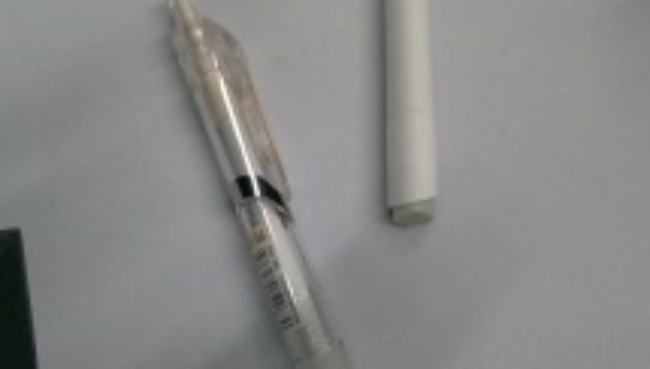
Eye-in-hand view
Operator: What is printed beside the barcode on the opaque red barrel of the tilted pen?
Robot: The barrel of the tilted pen is not opaque red; it is clear and transparent.
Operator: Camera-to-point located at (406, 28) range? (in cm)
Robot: 18.4 centimeters
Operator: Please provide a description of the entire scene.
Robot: A transparent pen with a clip and a barcode lies at an angle on a plain grey surface. To its right is a white, rod-shaped object with a pale grey-green end, extending beyond the top of the image. Part of a dark object is visible at the left edge.
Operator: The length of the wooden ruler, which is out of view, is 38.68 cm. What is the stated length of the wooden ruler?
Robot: The stated length of the wooden ruler is 38.68 cm.
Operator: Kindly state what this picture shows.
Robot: The picture shows a clear pen and a white cylindrical object on a grey surface, with a dark object partly visible at the left edge.
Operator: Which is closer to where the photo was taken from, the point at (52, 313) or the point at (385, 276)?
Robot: the point at (52, 313)
